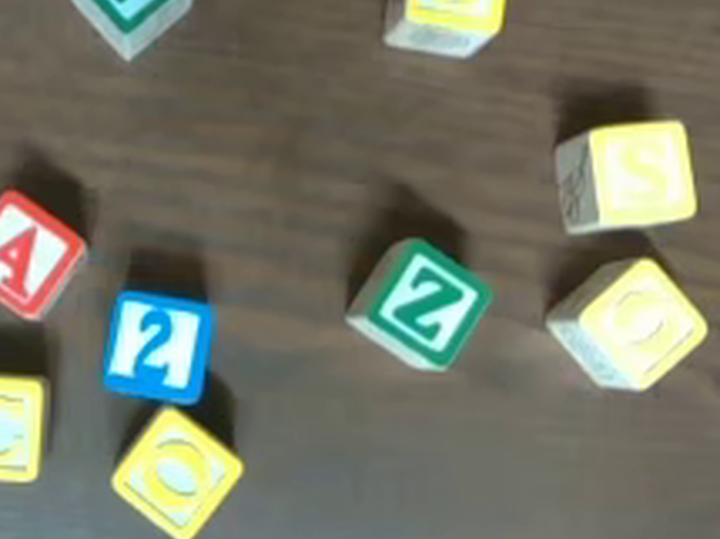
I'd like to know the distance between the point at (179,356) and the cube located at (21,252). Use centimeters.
5.7 cm
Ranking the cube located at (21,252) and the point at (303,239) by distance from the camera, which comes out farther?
the point at (303,239)
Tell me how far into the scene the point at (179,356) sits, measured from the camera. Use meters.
0.322 m
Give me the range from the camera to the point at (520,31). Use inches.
15.1 in
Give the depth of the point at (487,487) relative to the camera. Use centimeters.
37.0 cm
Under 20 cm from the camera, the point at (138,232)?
no
